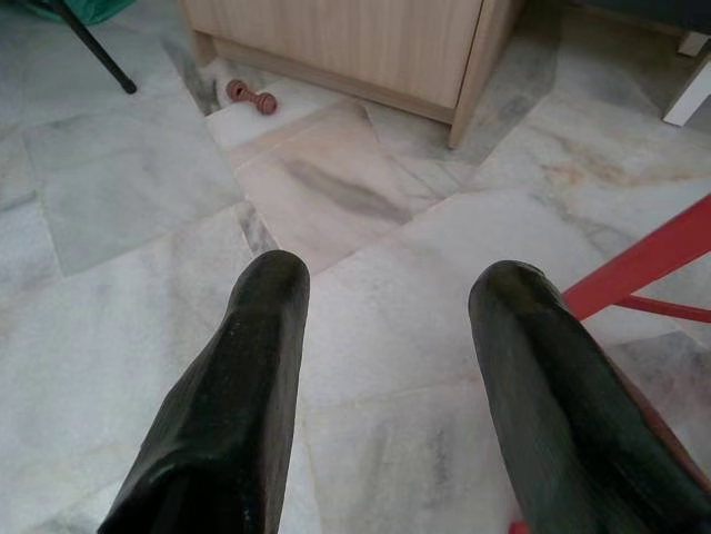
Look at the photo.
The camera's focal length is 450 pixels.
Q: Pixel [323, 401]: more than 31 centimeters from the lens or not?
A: yes
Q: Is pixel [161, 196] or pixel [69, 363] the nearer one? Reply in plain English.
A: Pixel [69, 363] is closest.
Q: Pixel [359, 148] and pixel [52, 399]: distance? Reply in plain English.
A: Somewhere around 63.7 centimeters.
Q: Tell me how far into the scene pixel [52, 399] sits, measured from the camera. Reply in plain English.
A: It's 62.7 centimeters away.
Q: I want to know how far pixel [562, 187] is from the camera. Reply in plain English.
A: Depth: 81.3 centimeters.
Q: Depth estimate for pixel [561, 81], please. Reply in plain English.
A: Estimated at 94.5 centimeters.
